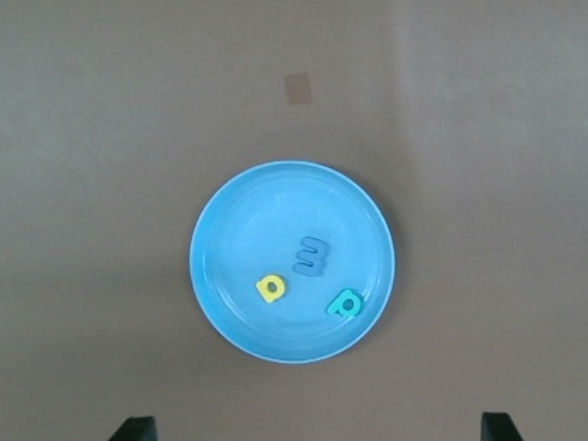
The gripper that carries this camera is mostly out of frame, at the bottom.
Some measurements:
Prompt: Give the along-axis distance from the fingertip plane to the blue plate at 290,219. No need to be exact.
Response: 38 cm.

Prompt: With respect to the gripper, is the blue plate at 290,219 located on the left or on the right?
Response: Left.

